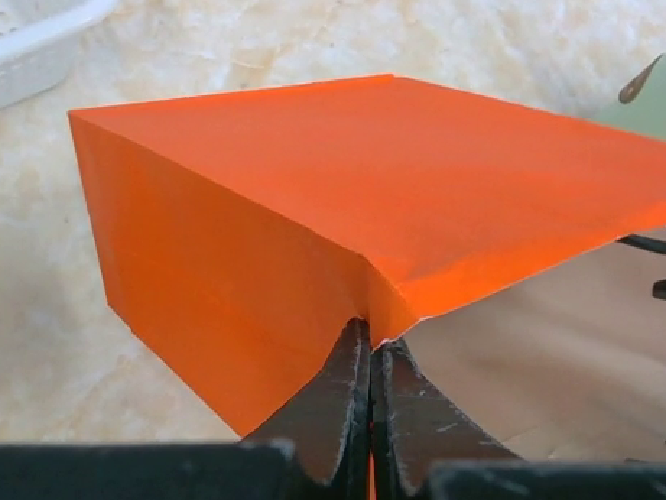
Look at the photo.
<question>How far into the scene is the surface at (597, 31), counting from the camera? (in cm) Leave out the unit.</question>
<answer>61.2</answer>
<question>how far is the surface at (0, 312) from the surface at (187, 16) in real life
(in cm) Leave out the unit.</question>
<answer>25.9</answer>
<question>Is the surface at (149, 428) at less than 78 cm from the camera? True or false?</question>
<answer>true</answer>
<question>The surface at (133, 7) is it farther from camera than the surface at (0, 312)? True or false?</question>
<answer>true</answer>
<question>From the viewpoint of this shot, is the surface at (187, 16) under 70 cm away? True or false?</question>
<answer>true</answer>
<question>Camera distance of the surface at (48, 424)? (in cm) Leave out the unit.</question>
<answer>36.9</answer>
<question>I'd like the distance from the camera to the surface at (262, 291). (in cm) Leave out the unit.</question>
<answer>17.8</answer>
